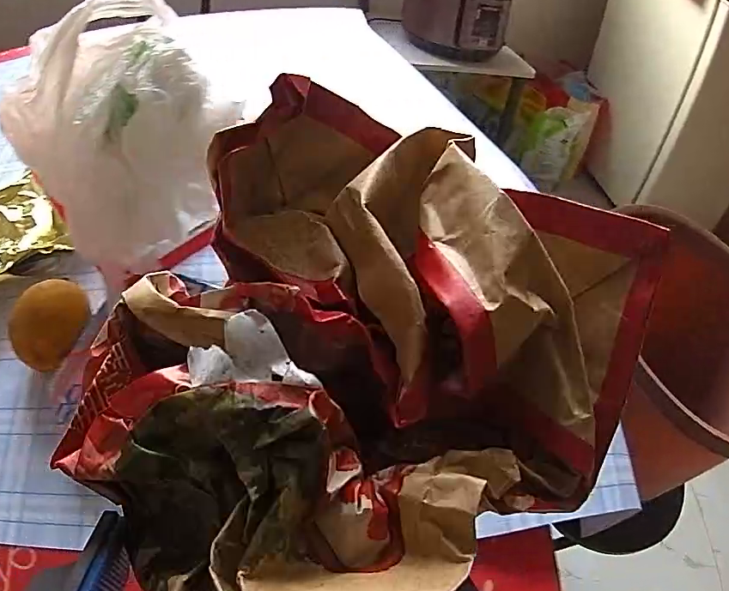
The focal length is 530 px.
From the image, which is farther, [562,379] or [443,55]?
[443,55]

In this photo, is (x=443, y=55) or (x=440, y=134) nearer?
(x=440, y=134)

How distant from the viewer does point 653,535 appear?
0.537m

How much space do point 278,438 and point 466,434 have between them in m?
0.042

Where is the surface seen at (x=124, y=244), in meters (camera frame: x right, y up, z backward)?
(-0.117, 0.029, -0.244)

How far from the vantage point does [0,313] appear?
28.1 cm

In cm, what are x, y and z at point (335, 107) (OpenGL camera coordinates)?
(-0.5, 4.4, -11.8)

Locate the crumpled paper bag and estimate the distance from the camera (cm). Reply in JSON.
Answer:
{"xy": [337, 363], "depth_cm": 10.7}

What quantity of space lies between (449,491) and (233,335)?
51mm

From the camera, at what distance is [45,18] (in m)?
1.114

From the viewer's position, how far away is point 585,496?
109 mm

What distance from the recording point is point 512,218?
0.110m

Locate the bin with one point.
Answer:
[714,363]

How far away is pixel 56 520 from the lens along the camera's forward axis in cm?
20.7

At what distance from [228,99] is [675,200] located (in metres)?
1.651

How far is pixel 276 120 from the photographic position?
0.114 metres

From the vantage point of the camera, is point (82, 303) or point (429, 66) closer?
point (82, 303)

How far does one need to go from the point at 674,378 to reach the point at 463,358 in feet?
1.880

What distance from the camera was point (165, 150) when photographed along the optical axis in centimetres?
24.6
